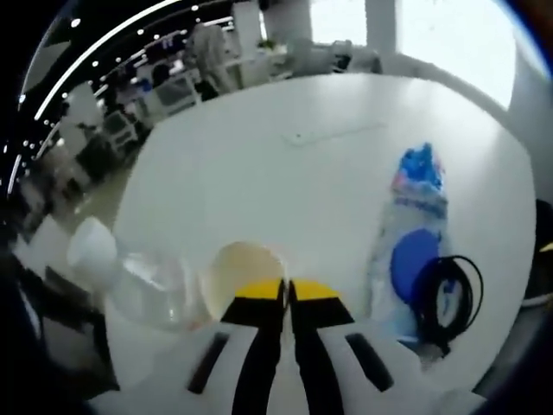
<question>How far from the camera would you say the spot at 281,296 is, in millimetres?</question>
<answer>90 millimetres</answer>
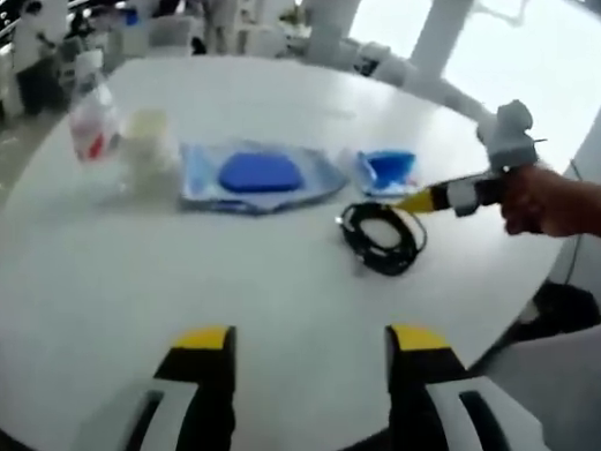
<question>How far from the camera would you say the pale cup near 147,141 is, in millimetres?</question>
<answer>202 millimetres</answer>
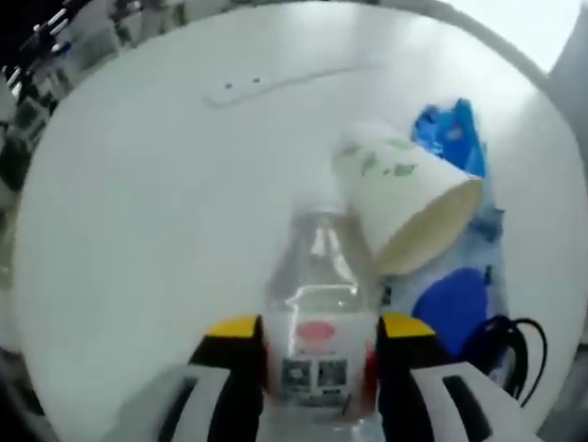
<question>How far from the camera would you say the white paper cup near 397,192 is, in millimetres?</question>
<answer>92 millimetres</answer>
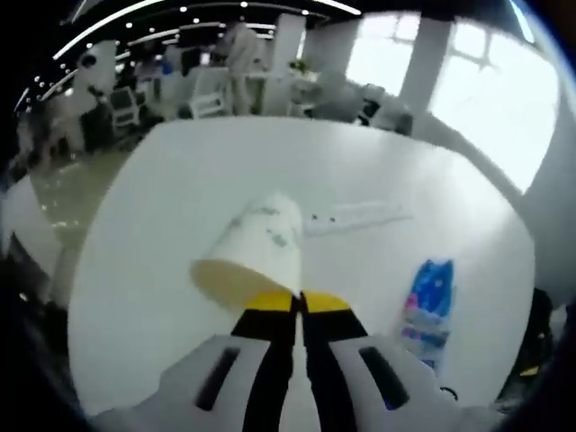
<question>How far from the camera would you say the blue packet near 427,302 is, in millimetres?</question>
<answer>223 millimetres</answer>
